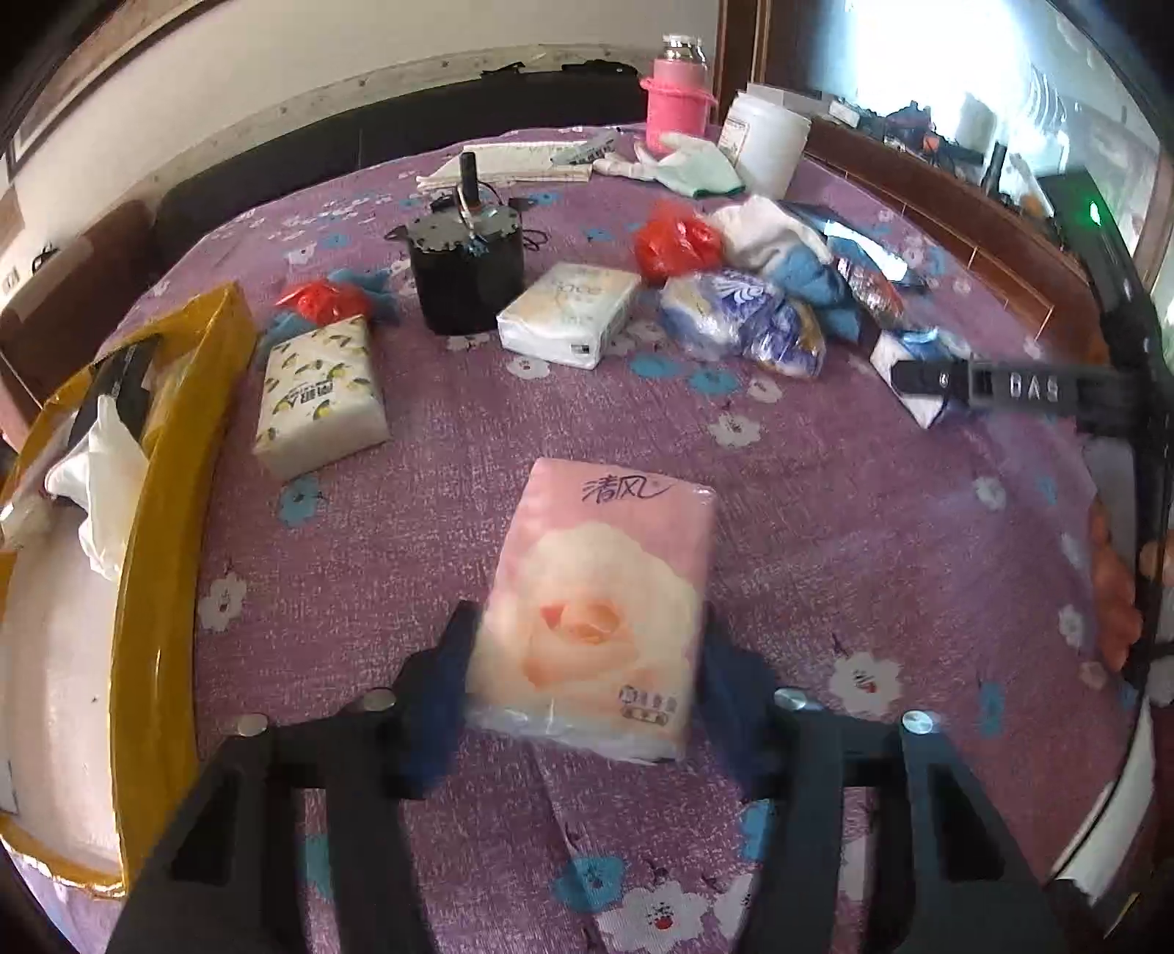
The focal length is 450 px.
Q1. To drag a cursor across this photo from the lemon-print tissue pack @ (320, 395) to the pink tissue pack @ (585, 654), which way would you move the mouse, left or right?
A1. right

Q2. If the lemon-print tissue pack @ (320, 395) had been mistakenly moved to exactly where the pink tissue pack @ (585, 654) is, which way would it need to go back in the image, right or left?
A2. left

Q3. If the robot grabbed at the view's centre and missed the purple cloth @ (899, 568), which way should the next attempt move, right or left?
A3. right

